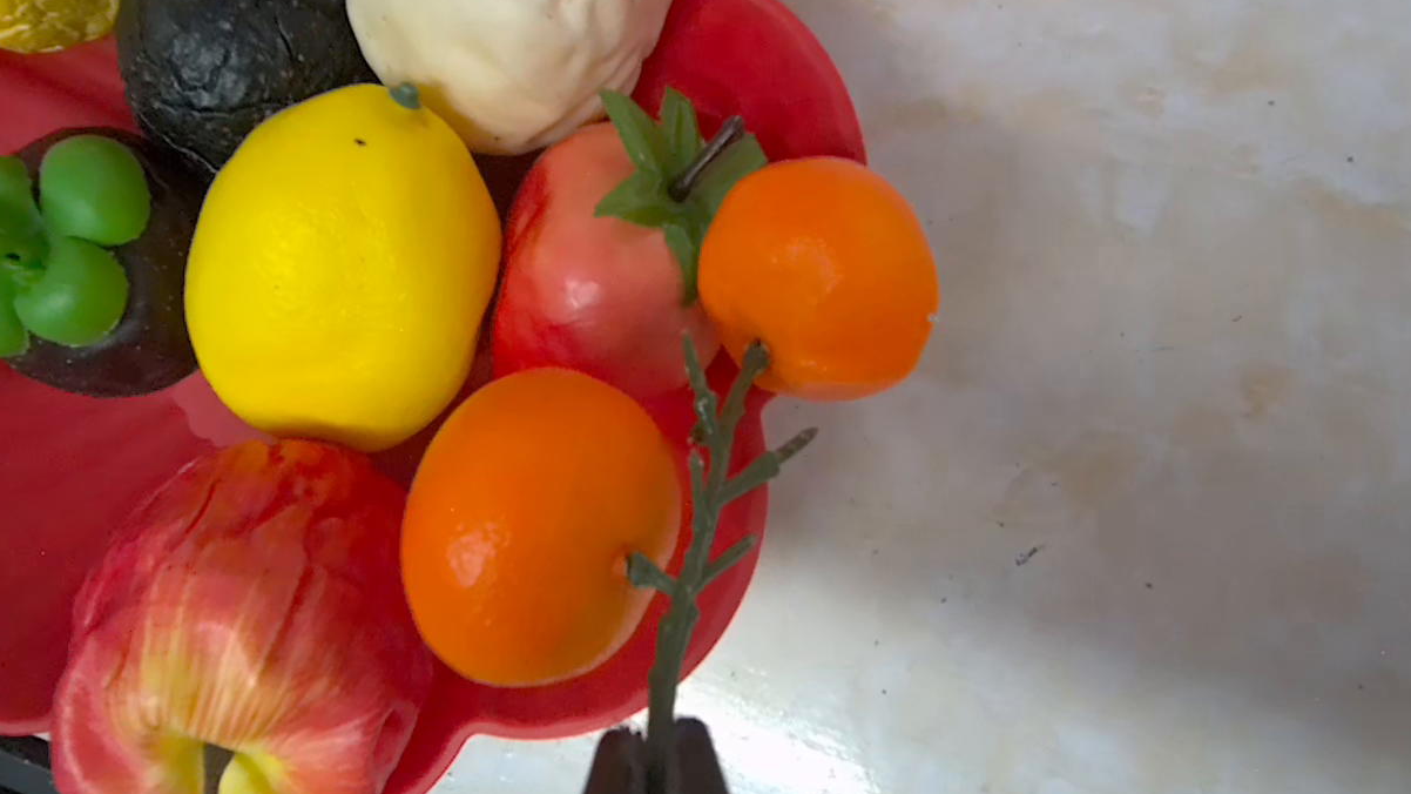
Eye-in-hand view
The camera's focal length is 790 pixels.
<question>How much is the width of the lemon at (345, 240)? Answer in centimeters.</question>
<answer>Approx. 6.2 cm</answer>
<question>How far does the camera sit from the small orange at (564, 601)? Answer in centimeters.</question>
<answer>Approx. 11.9 cm</answer>
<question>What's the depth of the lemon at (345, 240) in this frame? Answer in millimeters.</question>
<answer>Approx. 154 mm</answer>
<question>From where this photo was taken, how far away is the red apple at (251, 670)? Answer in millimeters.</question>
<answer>Approx. 128 mm</answer>
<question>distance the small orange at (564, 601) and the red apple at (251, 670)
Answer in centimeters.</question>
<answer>Approx. 5.4 cm</answer>
